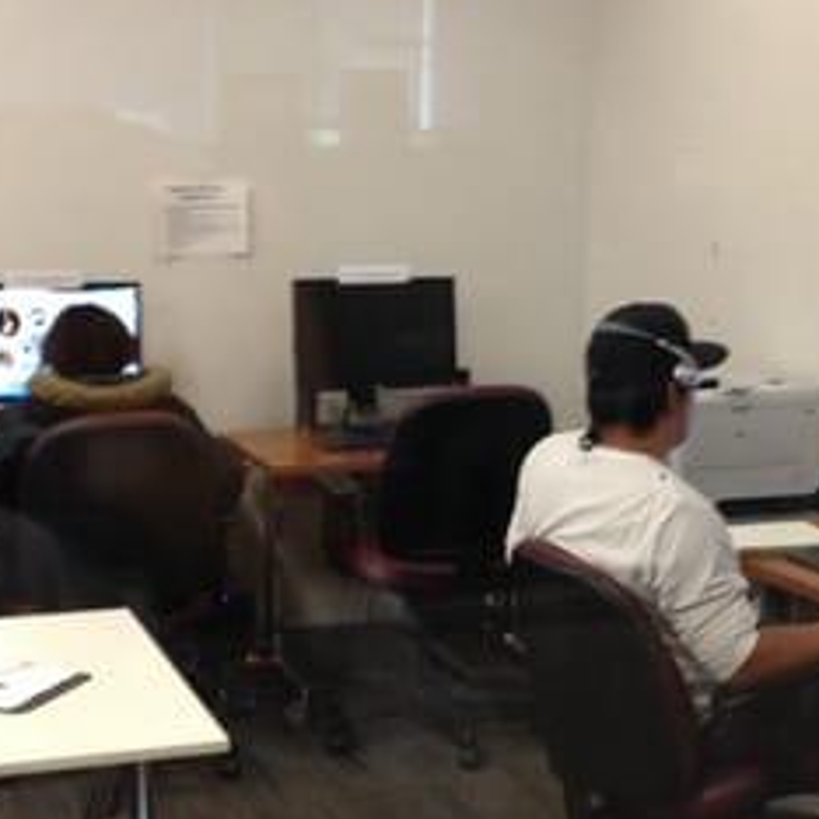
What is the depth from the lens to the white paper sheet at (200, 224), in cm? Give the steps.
Edges: (160, 219), (252, 219)
Real size parallel to the image plane ≈ 28.1 cm
Size in pixels = 252 - 160 = 92 px
Focal length ≈ 1630 px
Depth = focal length × real size / size in pixels = 1630 × 28.1 / 92 = 497.9 cm
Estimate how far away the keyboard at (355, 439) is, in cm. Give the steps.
Edges: (316, 437), (393, 434)
Real size parallel to the image plane ≈ 22.0 cm
Size in pixels = √((393 - 316)² + (437 - 434)²) = 77 px
Depth = focal length × real size / size in pixels = 1630 × 22.0 / 77 = 465.7 cm
